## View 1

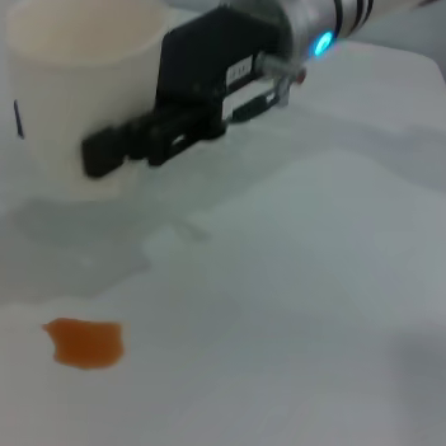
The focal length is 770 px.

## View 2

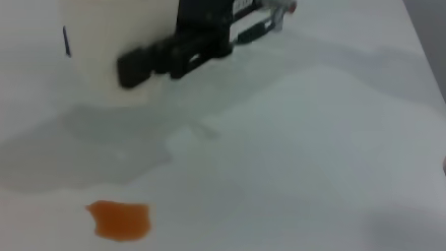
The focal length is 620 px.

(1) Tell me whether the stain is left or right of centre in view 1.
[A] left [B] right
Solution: A
